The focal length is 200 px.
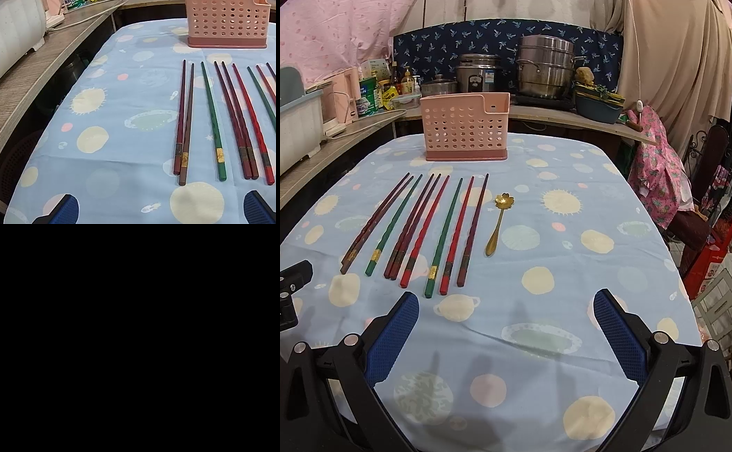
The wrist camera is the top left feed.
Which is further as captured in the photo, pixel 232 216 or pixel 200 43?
pixel 200 43

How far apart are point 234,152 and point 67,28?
1.747 feet

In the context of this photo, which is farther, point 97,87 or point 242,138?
point 97,87

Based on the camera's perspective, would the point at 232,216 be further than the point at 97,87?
No

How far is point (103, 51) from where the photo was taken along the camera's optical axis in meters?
0.489

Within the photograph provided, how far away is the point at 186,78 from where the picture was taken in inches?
13.22

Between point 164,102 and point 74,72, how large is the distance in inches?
17.51

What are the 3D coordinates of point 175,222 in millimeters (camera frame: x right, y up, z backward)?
(34, -106, -171)

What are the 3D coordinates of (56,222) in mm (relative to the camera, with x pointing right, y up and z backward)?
(-41, -52, -82)

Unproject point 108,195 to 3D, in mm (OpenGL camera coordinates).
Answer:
(-34, -91, -208)

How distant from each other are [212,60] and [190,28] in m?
0.092

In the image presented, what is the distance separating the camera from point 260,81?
0.297 m

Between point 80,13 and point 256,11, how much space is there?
563 millimetres

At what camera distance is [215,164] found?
0.208m

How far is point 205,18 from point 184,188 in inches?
13.36

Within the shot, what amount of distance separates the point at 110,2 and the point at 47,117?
0.480m

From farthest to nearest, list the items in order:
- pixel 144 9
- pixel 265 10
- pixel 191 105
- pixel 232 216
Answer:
1. pixel 144 9
2. pixel 265 10
3. pixel 191 105
4. pixel 232 216

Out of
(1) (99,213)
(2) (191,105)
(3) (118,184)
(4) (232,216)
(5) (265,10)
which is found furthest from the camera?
(5) (265,10)

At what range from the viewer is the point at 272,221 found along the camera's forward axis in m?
0.066

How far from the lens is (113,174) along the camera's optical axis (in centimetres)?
22.8

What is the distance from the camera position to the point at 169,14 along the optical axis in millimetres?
778

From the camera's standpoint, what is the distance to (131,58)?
1.400 ft

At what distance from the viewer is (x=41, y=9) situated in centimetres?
40.3
